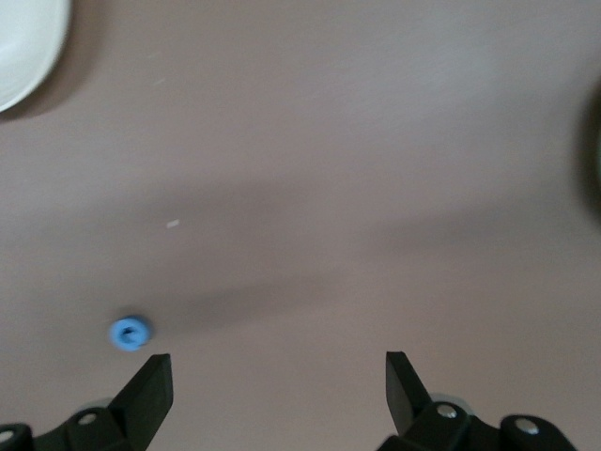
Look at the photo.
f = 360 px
quick q: the spot at pixel x=532, y=317 under 9.2 inches from the cam?
1. No
2. Yes
-> 1. No
Need depth of the spot at pixel x=350, y=261 from the camera.
1. 21.3 inches
2. 7.8 inches
3. 4.7 inches
4. 12.9 inches
-> 4. 12.9 inches
Q: distance between the spot at pixel x=350, y=261 and the spot at pixel x=298, y=355?
1. 4.2 inches
2. 1.3 inches
3. 2.3 inches
4. 0.7 inches
-> 1. 4.2 inches
